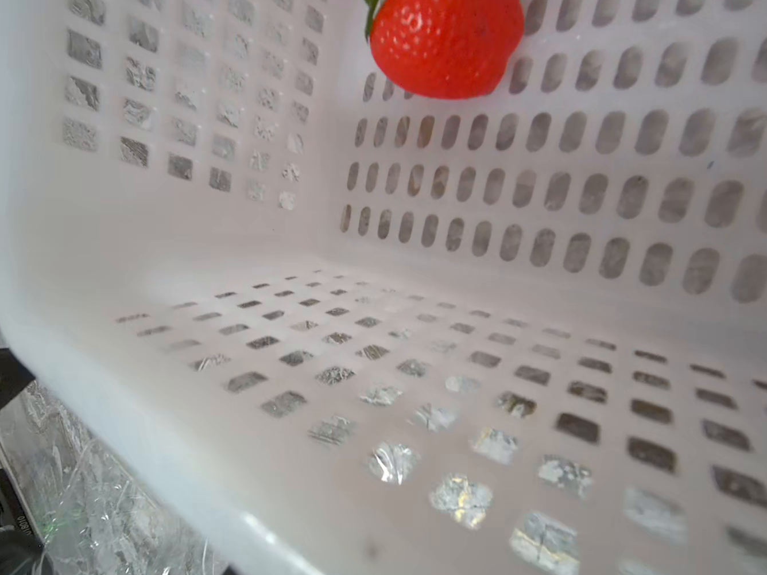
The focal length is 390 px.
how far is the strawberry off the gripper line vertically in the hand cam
Up: 10.9 centimeters
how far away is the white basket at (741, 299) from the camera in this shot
10.0 centimeters
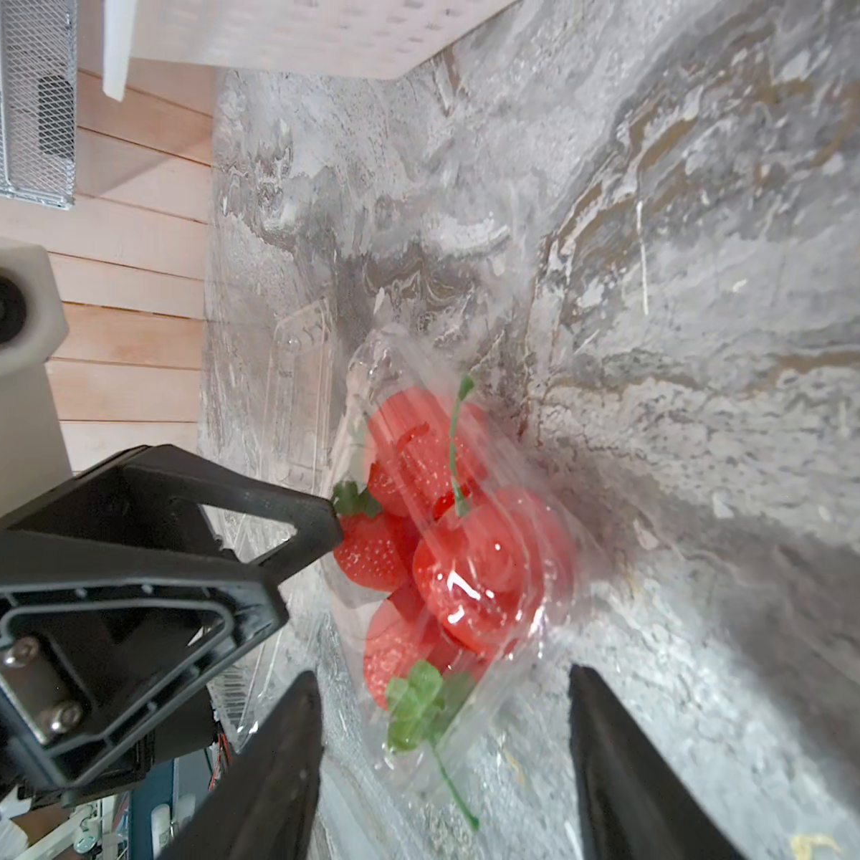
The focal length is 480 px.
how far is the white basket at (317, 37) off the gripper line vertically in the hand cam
Up: 12.3 centimeters
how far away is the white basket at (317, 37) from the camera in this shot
15.5 centimeters
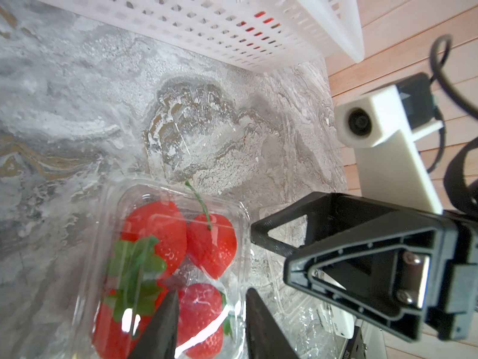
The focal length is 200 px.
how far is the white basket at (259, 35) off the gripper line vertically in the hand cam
Up: 11.3 centimeters
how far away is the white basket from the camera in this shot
15.0 centimeters
